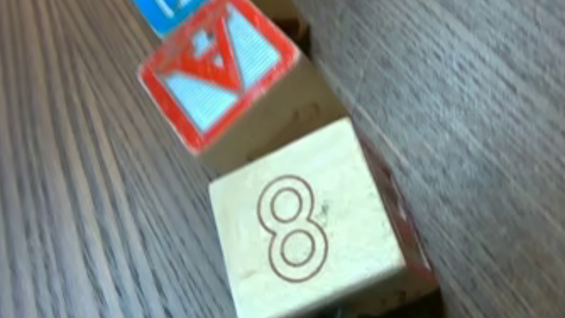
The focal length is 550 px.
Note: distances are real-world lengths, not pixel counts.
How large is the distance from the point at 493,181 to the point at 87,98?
4.85 inches

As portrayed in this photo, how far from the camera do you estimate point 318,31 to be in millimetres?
145

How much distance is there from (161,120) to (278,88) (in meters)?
0.06

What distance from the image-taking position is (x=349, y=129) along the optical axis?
9.7 cm

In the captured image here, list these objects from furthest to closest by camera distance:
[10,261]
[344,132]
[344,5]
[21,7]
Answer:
[21,7] > [10,261] > [344,5] > [344,132]

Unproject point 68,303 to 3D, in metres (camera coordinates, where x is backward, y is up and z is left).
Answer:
(-0.150, -0.037, 0.055)

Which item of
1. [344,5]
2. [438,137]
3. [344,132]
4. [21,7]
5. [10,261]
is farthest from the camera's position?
[21,7]

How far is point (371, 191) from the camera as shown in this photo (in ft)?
0.30

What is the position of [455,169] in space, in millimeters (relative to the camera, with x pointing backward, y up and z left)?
(-116, -2, -38)

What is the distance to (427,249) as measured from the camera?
0.11 meters

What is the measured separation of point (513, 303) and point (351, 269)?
37mm

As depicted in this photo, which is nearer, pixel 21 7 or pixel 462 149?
pixel 462 149

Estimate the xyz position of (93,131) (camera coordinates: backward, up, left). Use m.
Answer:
(-0.169, 0.008, 0.055)

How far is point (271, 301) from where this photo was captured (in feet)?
0.30

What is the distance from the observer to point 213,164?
4.47 inches

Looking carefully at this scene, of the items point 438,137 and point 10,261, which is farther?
point 10,261

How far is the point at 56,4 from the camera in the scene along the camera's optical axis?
19.9 centimetres

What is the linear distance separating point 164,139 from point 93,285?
42 mm

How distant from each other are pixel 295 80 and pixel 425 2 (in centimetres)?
4.7

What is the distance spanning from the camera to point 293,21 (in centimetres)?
14.0

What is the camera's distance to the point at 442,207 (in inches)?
4.51

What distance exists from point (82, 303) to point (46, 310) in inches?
0.46

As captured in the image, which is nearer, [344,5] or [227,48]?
[227,48]
